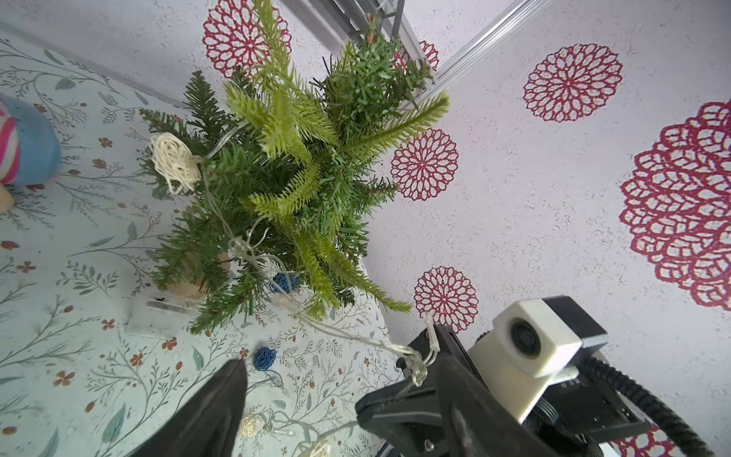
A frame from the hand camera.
- Teleop check — nudging the hand 0.065m forward, would it still be short of the cream ball at [174, 162]? Write 1 for yes and 0 for no.
- 1
- The cream ball at [174, 162]: lateral and vertical shift needed to align the TCP? Tell me briefly.
- Just 0.123m left and 0.044m up.
